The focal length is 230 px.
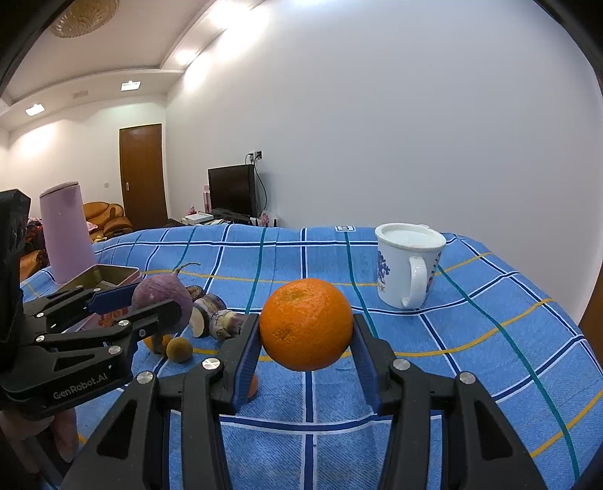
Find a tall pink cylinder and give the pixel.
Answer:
(67,234)

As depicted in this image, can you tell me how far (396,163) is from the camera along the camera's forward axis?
3.587 ft

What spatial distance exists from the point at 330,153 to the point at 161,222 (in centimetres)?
383.2

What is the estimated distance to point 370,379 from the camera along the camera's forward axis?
73 millimetres

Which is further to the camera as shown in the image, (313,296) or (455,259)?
(455,259)

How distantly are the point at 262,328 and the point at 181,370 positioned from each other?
0.156m

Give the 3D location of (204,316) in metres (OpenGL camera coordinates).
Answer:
(-0.111, -0.062, -0.236)

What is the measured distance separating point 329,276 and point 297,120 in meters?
1.459

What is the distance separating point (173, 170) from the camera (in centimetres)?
328.6

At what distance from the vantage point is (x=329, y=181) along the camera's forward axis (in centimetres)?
141.5

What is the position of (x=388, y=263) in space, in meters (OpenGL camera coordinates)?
(0.106, -0.004, -0.280)

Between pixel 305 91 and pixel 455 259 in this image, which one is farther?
pixel 305 91

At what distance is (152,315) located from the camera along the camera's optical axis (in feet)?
0.408

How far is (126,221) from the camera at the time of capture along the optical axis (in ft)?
8.904

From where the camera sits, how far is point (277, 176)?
67.17 inches

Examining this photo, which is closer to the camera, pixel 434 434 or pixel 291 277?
pixel 434 434

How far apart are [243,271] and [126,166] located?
4.363 meters

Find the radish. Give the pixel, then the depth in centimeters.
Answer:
[161,298], 14.3 centimeters

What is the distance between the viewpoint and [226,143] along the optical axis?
6.738 ft
